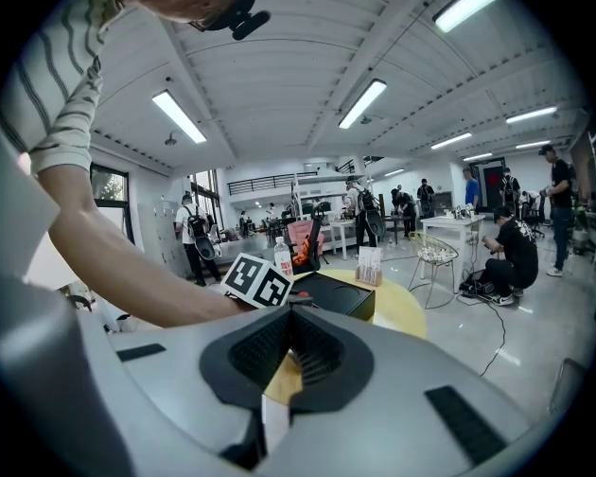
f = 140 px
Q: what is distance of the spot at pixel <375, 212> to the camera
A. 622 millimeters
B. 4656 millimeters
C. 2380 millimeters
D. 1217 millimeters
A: C
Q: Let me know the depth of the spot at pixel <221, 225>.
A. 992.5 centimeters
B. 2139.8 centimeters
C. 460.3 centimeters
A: C
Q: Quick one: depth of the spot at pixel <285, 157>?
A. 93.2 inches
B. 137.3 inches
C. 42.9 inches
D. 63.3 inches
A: B
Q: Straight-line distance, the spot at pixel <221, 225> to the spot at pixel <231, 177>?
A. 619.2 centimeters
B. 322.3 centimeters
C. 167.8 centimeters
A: C
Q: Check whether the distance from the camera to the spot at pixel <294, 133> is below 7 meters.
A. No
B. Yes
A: B
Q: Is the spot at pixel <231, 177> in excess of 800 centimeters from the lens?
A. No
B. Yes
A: A
